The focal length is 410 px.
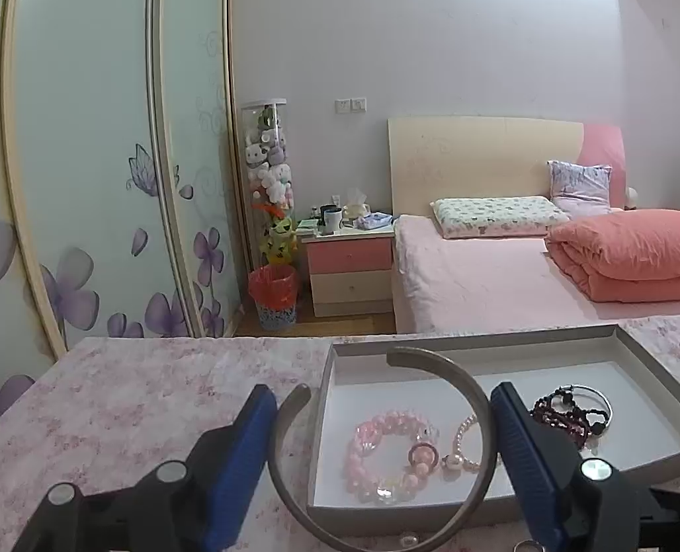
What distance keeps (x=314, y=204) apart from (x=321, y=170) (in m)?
0.20

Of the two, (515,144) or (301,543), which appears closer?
(301,543)

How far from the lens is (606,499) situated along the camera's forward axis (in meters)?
0.06

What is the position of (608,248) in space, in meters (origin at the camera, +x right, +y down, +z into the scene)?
(0.833, -0.095, 1.068)

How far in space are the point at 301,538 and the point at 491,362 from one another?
260mm

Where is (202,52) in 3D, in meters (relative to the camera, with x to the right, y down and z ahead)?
(-0.712, -1.113, 1.735)

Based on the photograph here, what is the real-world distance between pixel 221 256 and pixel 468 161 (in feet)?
4.69

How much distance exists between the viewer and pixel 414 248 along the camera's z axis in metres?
1.74

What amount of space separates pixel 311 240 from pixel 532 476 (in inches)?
78.47

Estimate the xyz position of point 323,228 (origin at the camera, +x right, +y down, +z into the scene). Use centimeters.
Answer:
(-9.0, -25.1, 213.8)

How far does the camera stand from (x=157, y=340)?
521 millimetres

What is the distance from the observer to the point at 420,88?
208.1 centimetres

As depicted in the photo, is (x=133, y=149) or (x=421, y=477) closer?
(x=421, y=477)

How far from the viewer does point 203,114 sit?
1814mm

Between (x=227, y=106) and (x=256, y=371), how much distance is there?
2.07 meters

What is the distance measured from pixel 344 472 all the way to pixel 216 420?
0.14 meters

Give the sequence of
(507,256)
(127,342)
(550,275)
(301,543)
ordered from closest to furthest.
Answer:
(301,543) < (127,342) < (550,275) < (507,256)

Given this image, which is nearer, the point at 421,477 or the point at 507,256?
the point at 421,477

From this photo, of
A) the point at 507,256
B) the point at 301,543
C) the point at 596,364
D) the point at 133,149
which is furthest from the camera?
the point at 507,256

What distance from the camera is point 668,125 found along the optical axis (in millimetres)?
1943

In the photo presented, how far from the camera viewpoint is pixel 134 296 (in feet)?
4.16

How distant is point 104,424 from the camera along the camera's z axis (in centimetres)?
35.2

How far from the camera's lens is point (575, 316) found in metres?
1.08
